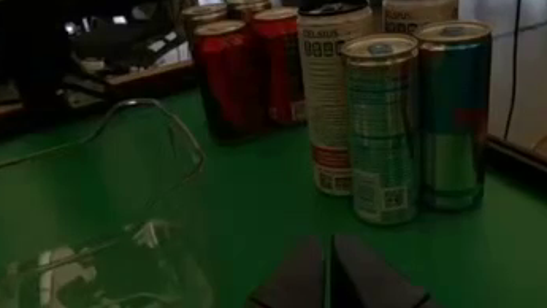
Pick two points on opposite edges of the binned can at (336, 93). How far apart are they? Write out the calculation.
Actual size ≈ 15.3 cm
Edges: (336, 2), (336, 194)
Apparent size = 194 - 2 = 192 px
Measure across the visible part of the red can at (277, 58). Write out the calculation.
Actual size ≈ 12.6 cm
Edges: (274, 8), (283, 124)
Apparent size = sqrt((283 - 274)^2 + (124 - 8)^2) = 116 px
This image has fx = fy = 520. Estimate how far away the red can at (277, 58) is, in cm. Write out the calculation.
Depth = focal length * actual size / apparent size = 520 * 12.6 / 116 = 56.5 cm
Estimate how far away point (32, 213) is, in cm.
49.4
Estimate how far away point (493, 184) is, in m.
0.42
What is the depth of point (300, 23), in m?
0.38
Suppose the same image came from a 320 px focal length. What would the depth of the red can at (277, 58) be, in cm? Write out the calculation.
Depth = focal length * actual size / apparent size = 320 * 12.6 / 116 = 34.8 cm
